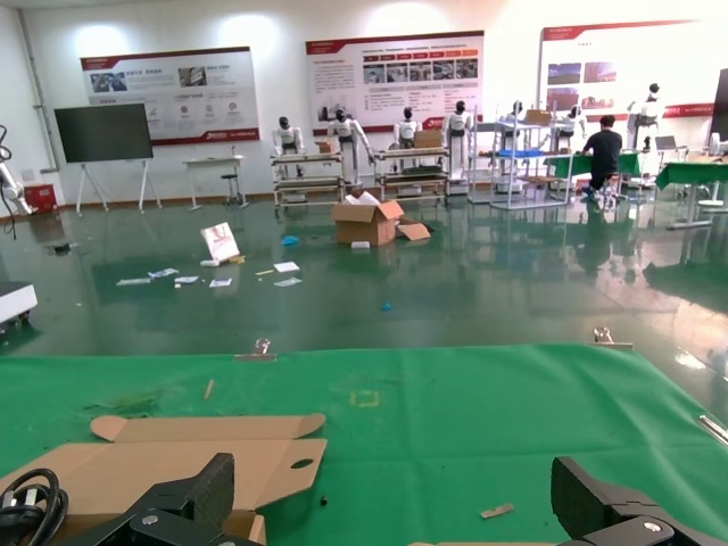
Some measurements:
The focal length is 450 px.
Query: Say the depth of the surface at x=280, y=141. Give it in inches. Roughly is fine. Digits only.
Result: 266
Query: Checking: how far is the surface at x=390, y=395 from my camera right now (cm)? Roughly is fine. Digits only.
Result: 63
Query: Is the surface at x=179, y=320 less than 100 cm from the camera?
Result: No.
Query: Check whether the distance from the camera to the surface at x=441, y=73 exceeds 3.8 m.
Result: Yes.
